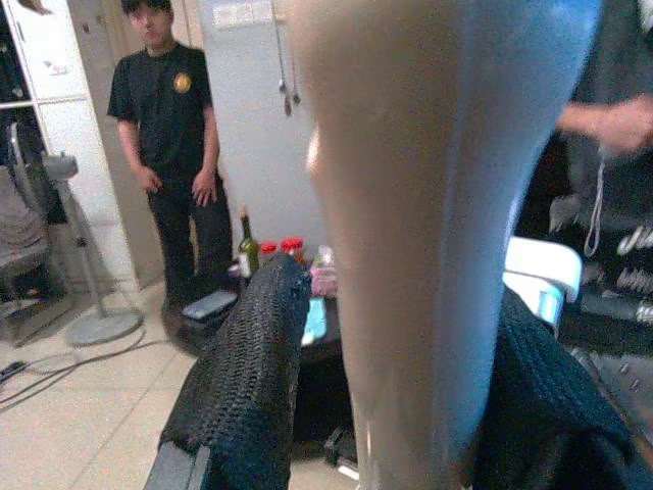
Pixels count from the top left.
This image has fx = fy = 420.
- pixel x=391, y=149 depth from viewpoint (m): 0.075
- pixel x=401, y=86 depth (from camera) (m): 0.069
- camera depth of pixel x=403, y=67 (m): 0.068
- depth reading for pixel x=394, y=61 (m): 0.067
